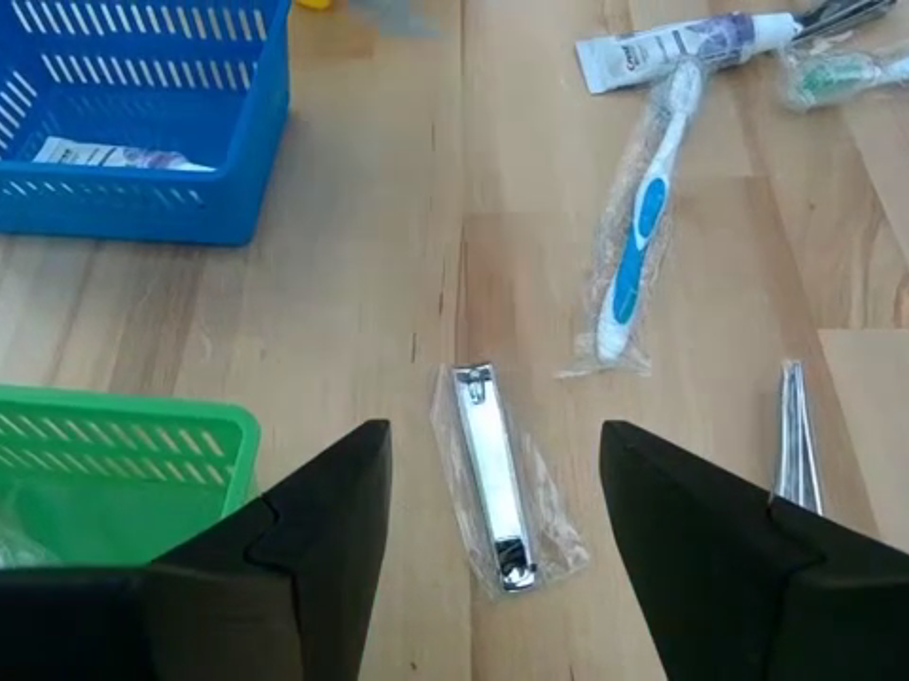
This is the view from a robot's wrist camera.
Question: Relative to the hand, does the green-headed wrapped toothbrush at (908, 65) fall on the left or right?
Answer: right

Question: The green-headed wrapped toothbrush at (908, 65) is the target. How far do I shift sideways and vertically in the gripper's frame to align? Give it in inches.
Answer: 8.5 right, 3.3 up

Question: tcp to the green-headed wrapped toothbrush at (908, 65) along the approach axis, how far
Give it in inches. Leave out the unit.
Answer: 9.0

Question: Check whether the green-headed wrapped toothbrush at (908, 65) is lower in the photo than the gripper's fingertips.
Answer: no

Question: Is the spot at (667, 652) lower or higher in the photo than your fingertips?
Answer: lower

